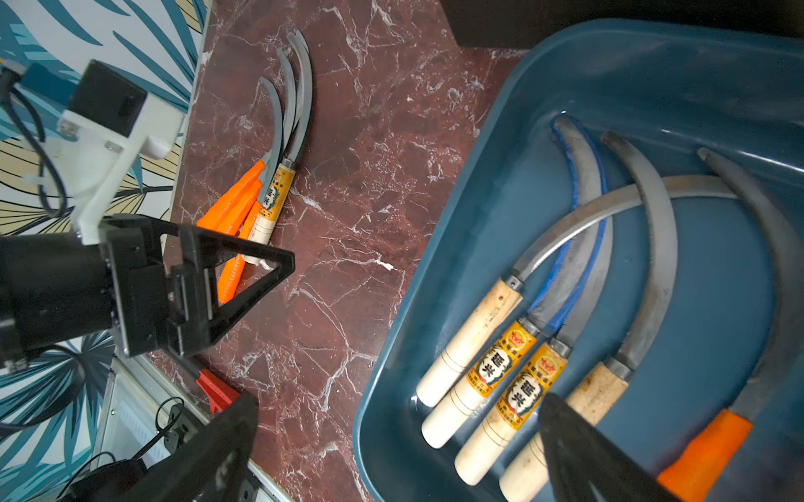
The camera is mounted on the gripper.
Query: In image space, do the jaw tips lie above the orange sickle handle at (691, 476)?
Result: yes
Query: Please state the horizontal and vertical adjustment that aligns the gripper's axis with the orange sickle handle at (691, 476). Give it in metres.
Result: 0.199 metres to the right; 0.126 metres down
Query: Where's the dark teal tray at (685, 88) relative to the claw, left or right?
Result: right
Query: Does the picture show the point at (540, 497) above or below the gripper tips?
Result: below
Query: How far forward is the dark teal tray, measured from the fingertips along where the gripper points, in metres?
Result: 0.135 metres
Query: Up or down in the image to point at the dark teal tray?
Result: up
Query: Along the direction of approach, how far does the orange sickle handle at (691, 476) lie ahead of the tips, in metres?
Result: 0.045 metres
